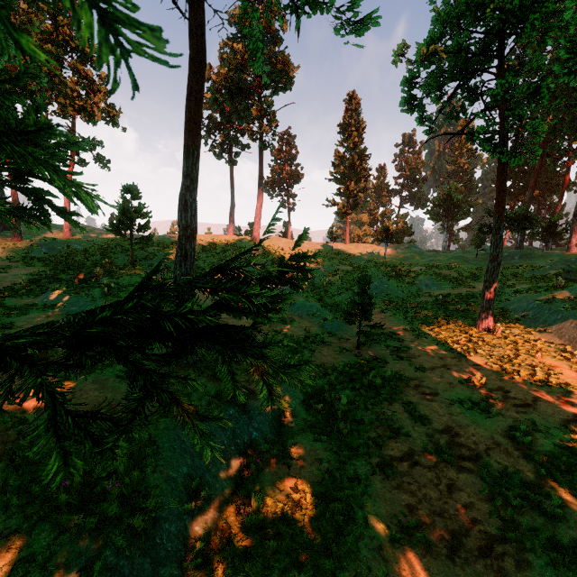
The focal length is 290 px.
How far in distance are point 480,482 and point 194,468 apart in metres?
6.44

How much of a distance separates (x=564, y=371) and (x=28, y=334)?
1689cm

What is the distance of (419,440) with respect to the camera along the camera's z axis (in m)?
7.74

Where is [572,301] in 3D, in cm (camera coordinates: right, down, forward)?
(1554, 71, 1576)

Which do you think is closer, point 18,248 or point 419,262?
point 18,248

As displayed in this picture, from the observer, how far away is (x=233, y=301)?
225 centimetres

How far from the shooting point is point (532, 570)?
193 inches

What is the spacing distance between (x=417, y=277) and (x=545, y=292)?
965cm

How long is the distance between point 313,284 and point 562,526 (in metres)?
19.6

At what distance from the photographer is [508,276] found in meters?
28.7

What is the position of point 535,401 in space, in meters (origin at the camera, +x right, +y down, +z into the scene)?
(8.70, 3.99, 10.18)

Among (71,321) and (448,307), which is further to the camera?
(448,307)

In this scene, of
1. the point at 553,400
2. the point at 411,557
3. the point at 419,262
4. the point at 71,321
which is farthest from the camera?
the point at 419,262

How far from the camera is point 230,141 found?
139ft

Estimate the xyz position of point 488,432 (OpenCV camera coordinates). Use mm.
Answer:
(5808, 4182, 8391)

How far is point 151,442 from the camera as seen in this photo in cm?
585

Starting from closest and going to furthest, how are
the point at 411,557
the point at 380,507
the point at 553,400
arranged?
the point at 411,557
the point at 380,507
the point at 553,400

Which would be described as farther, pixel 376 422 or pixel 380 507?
pixel 376 422

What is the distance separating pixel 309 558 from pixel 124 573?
2737mm

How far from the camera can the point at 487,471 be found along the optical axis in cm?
697

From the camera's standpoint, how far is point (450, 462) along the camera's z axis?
7.07 meters

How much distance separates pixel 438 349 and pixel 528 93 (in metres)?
11.8

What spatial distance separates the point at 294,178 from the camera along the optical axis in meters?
54.9
